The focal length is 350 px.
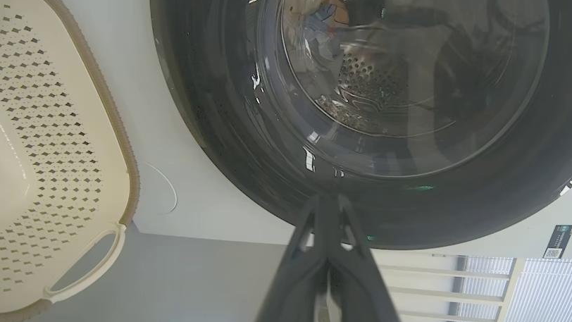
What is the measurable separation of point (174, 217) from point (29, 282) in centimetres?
22.3

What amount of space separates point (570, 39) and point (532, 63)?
4.0 cm

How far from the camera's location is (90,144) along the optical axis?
452 mm

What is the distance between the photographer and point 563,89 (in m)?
0.291

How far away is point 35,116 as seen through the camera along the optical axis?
442 millimetres

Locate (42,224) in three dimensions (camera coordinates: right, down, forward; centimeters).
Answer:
(-28.5, 7.4, 45.0)

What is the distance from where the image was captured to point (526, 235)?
422 millimetres

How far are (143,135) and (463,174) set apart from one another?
1.364 feet

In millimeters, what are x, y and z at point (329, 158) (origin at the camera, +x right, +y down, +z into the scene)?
(56, -3, 434)

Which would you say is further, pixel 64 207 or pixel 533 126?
pixel 64 207

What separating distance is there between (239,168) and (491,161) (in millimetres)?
288

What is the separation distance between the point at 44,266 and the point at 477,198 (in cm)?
47.8

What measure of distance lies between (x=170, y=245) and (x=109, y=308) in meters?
0.168

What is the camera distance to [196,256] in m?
0.843

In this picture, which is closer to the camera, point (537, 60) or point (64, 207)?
point (537, 60)

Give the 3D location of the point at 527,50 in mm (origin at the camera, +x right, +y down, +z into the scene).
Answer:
(237, -109, 303)

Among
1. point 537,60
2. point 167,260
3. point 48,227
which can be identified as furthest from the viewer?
point 167,260

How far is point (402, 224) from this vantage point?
415 mm

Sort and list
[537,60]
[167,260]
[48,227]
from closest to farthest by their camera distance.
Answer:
1. [537,60]
2. [48,227]
3. [167,260]

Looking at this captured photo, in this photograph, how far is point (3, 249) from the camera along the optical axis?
16.43 inches

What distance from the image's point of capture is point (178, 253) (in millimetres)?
785

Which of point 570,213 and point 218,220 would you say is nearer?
point 570,213

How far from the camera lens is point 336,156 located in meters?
0.437
